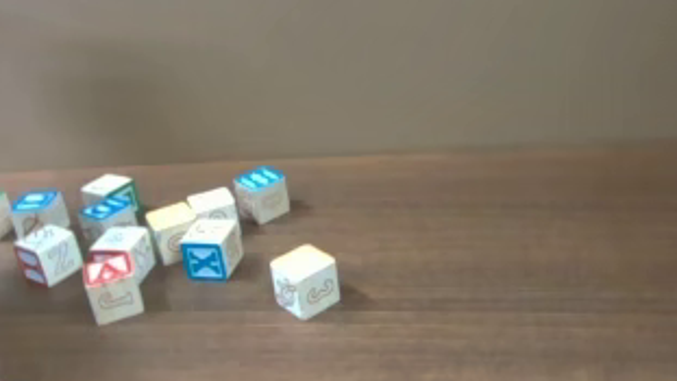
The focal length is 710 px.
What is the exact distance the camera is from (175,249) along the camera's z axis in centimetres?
49.0

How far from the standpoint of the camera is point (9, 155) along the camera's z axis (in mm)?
697

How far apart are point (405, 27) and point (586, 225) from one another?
0.723 feet

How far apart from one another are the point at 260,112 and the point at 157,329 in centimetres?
25.9

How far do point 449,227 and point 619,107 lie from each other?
206 mm

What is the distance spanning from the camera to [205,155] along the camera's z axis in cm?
66.6

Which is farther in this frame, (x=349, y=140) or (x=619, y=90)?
(x=349, y=140)

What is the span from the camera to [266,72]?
0.618 metres

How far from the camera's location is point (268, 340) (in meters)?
0.411

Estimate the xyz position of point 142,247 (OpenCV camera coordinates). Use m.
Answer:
(-0.129, 0.037, 0.475)

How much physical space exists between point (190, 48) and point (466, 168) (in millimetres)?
259

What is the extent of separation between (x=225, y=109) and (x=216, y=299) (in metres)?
0.236

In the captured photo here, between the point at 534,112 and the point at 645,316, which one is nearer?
the point at 645,316

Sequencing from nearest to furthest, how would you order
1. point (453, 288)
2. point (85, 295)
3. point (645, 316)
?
point (645, 316), point (453, 288), point (85, 295)

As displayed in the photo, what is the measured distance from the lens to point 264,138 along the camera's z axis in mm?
648

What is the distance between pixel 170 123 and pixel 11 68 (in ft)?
0.496

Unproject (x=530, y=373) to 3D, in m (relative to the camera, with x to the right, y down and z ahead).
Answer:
(0.098, 0.093, 0.359)

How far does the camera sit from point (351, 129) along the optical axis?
632 millimetres

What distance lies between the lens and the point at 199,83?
2.072 ft

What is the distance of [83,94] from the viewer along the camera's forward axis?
0.653 m

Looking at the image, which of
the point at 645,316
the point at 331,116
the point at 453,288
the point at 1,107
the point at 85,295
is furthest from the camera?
the point at 1,107

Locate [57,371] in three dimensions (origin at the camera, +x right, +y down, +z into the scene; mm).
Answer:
(-158, 102, 408)

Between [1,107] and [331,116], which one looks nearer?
[331,116]
